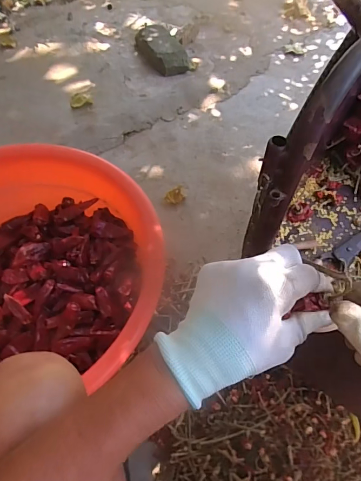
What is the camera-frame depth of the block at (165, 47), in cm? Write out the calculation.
Edges: (143, 27), (182, 73)
Real span across the line of sight: about 21.3 cm
Apparent span = sqrt((182 - 143)^2 + (73 - 27)^2) = 60 px
Focal length: about 360 px
Distance = focal length * real span / apparent span = 360 * 21.3 / 60 = 127.8 cm
